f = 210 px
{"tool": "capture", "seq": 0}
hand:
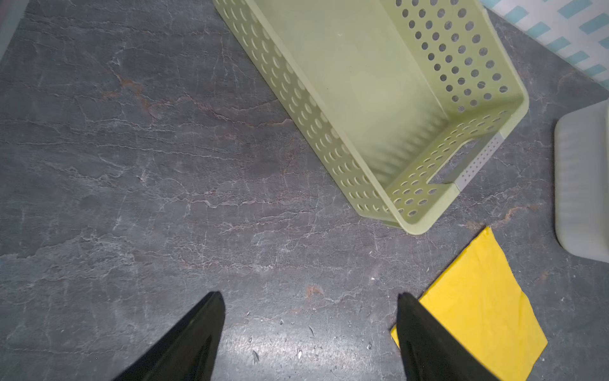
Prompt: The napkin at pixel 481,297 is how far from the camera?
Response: 28.8 centimeters

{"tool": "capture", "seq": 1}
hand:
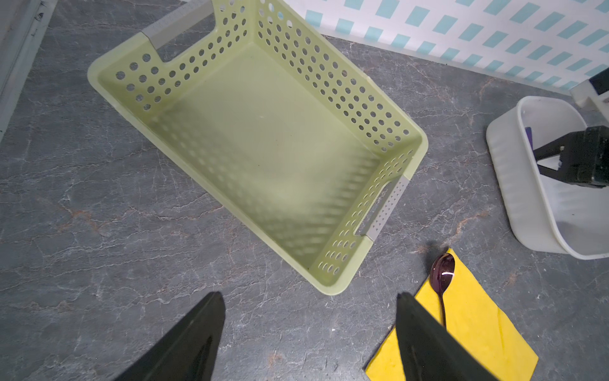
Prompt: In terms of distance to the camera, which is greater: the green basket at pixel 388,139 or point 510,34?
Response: Point 510,34

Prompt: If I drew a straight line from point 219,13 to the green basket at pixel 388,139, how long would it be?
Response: 25.5 centimeters

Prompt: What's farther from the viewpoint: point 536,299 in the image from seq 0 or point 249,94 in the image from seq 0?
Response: Point 536,299 in the image from seq 0

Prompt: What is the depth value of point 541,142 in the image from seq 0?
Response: 35.9 centimeters

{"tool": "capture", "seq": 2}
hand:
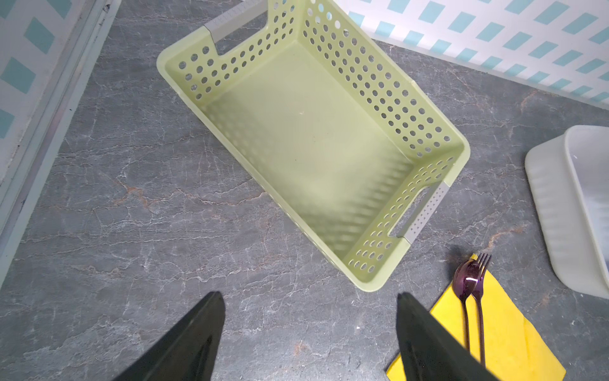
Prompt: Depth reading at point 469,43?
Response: 40.8 centimeters

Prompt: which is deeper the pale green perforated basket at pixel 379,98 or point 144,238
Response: The pale green perforated basket at pixel 379,98

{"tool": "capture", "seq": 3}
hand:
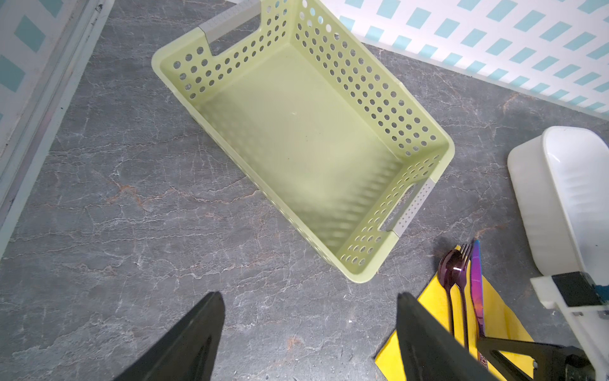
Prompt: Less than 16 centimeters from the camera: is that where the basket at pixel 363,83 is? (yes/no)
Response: No

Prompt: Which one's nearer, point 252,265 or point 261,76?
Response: Point 252,265

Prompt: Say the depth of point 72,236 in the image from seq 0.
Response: 17.5 centimeters

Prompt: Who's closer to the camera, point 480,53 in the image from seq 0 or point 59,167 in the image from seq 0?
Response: Point 59,167 in the image from seq 0

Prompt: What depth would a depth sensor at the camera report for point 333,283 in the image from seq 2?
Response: 26.9 centimeters

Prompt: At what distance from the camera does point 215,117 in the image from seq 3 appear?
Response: 29.0 centimeters

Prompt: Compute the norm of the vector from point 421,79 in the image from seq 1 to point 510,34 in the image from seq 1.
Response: 20.6 centimeters

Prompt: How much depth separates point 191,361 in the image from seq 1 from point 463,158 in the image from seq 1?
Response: 30.2 centimeters

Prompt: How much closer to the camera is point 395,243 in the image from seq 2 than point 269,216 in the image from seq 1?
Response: 5.7 centimeters

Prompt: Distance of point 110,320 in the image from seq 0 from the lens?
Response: 17.8 centimeters

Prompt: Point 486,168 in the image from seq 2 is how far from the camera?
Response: 35.8 centimeters

